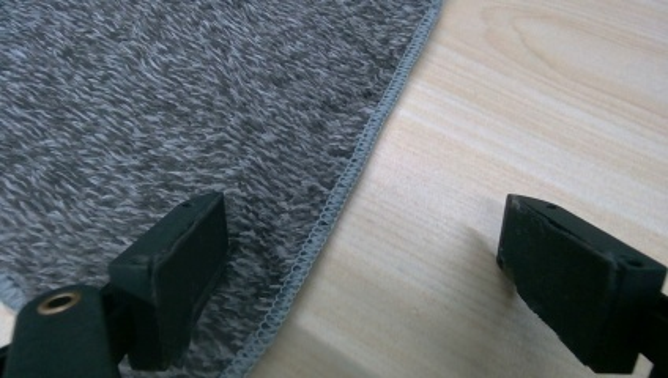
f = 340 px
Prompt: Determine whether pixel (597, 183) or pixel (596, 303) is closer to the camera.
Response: pixel (596, 303)

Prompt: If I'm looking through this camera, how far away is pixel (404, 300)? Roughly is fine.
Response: about 10 cm

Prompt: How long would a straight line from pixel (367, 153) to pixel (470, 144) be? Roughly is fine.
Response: about 4 cm

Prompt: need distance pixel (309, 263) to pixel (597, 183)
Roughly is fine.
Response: about 10 cm

